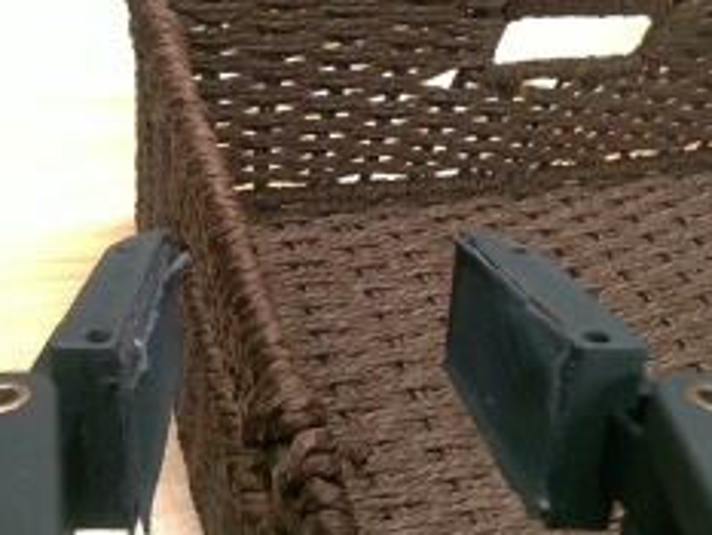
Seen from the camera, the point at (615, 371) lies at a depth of 0.079 meters.
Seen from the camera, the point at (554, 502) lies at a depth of 0.084 meters.
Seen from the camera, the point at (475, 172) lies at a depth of 0.324 meters.
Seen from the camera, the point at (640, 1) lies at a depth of 0.294 meters.
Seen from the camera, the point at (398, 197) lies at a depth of 0.312 meters.
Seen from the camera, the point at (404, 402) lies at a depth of 0.251 meters.
